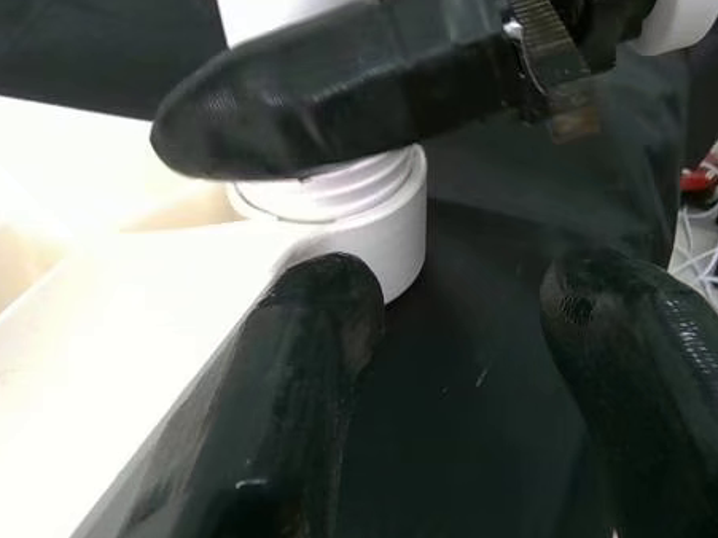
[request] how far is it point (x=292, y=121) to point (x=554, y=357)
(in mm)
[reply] 59
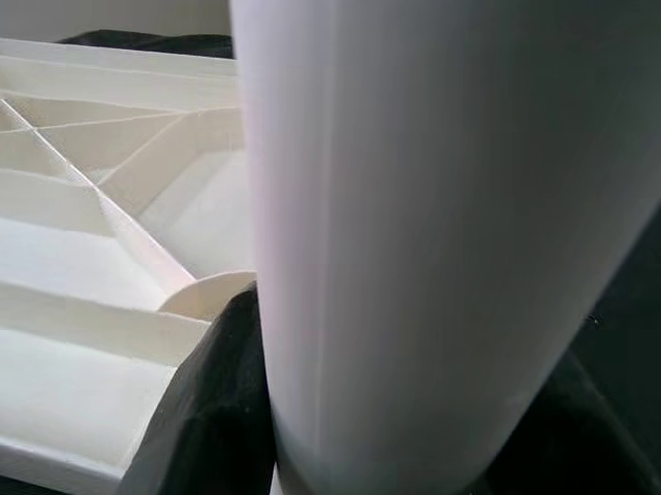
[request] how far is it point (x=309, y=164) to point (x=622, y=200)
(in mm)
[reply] 36
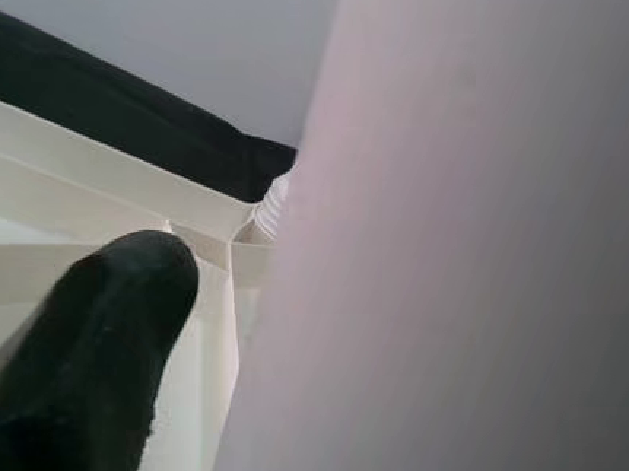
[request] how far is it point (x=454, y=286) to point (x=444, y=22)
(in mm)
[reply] 20
